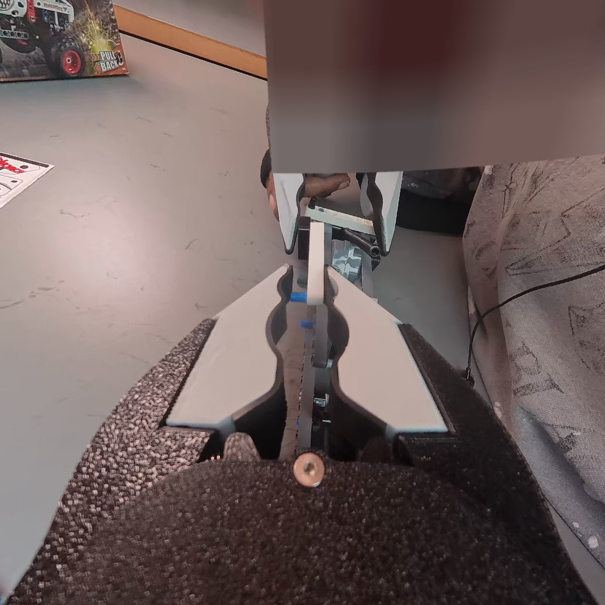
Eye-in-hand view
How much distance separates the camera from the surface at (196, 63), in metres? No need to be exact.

The depth of the surface at (196, 63) is 0.49 m.

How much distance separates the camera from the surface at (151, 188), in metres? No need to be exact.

The depth of the surface at (151, 188) is 0.27 m.

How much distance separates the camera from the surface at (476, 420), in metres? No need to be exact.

The depth of the surface at (476, 420) is 0.06 m.

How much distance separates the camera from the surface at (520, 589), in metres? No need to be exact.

The depth of the surface at (520, 589) is 0.04 m.

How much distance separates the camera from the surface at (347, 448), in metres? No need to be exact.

The depth of the surface at (347, 448) is 0.16 m.

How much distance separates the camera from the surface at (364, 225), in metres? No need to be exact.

The depth of the surface at (364, 225) is 0.20 m.

